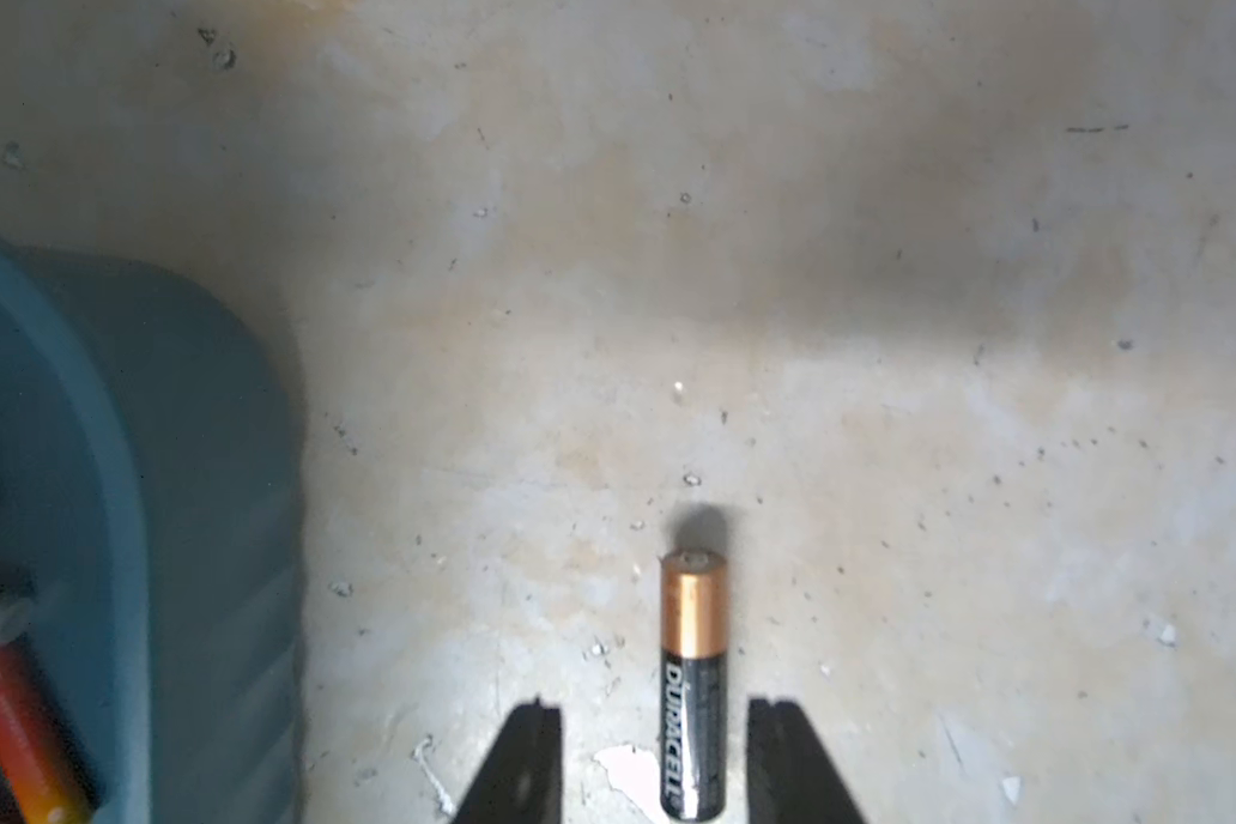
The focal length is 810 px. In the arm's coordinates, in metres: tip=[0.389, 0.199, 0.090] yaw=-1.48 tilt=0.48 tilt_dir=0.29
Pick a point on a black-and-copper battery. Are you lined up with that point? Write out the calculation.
Black-and-copper battery: pixel (694, 573)
Going straight down, the gripper lands at: (673, 571)
Offset right in the image ≈ 0.004 m
Offset up in the image ≈ 0.000 m
Image right, in the arm's axes = (cos(yaw), sin(yaw)) = (cos(-1.48), sin(-1.48)) = (0.091, -0.996)
Image up, in the arm's axes = (-sin(yaw), cos(yaw)) = (0.996, 0.091)
Move = offset right · image right + offset up · image up = 0.004 · (0.091, -0.996) + 0.000 · (0.996, 0.091) = (0.000, -0.004) m
New position = tip + move = (0.389, 0.199) + (0.000, -0.004) = (0.389, 0.195) m
Distance to move = √(0.000² + (-0.004)²) = 0.004 m
Lined up (within 0.02 m)? 0.004 < 0.02, so yes
